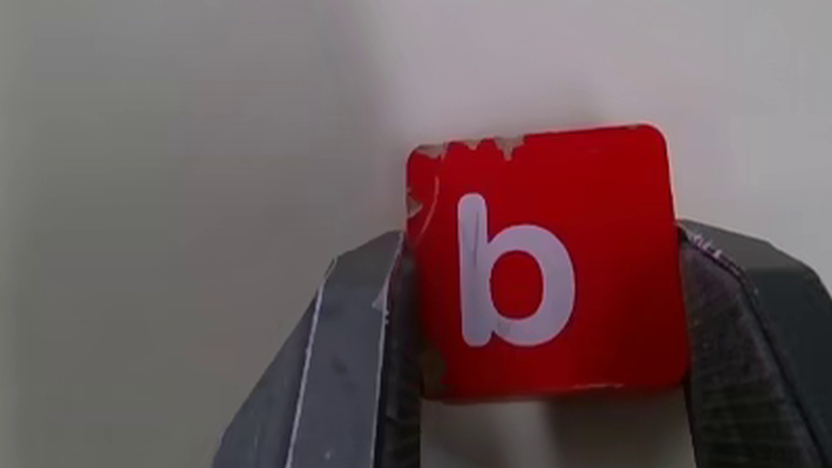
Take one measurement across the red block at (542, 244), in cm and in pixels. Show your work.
Physical size ≈ 3.0 cm
Opposite edges: (532, 137), (558, 393)
Apparent size = √((558 - 532)² + (393 - 137)²) = 257 px
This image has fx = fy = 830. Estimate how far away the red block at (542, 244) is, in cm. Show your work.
Distance from the camera = focal length × physical size / apparent size = 830 × 3.0 / 257 = 9.7 cm
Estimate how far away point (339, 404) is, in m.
0.068
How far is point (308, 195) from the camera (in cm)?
11.1
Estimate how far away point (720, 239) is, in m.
0.089
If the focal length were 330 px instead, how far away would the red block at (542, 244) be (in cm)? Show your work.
Distance from the camera = focal length × physical size / apparent size = 330 × 3.0 / 257 = 3.9 cm
